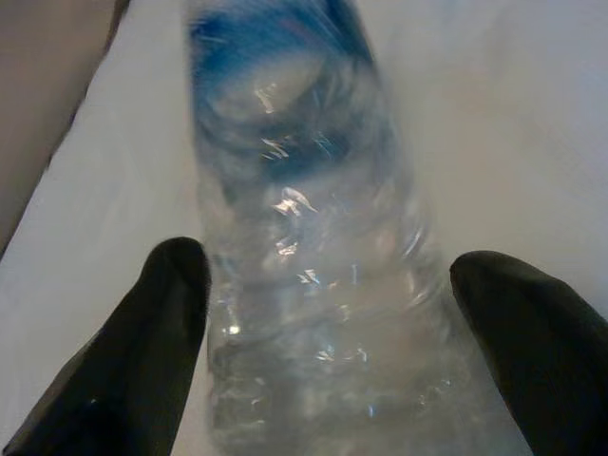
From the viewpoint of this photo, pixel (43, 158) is 0.23 m away.
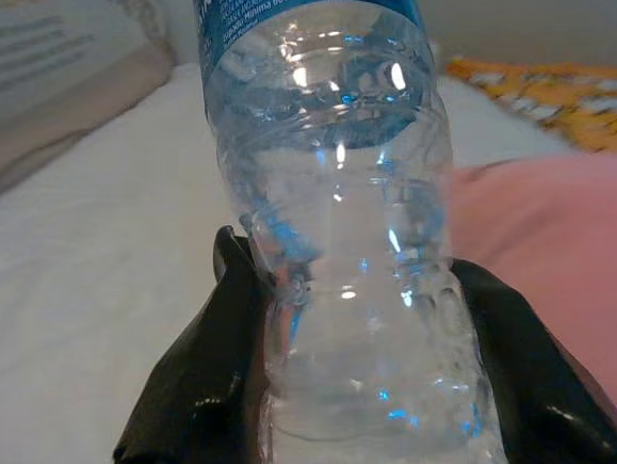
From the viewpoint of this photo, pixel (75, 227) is 0.45 m away.
